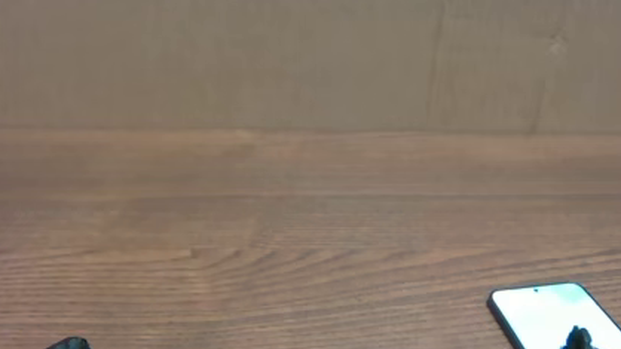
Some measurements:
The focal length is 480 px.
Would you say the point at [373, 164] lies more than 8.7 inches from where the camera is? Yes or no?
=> yes
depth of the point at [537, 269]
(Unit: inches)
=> 15.1 inches
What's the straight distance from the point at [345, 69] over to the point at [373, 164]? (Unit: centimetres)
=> 13.2 centimetres
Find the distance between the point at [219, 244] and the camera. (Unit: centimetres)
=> 41.1 centimetres
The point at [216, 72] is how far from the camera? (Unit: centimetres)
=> 60.2 centimetres
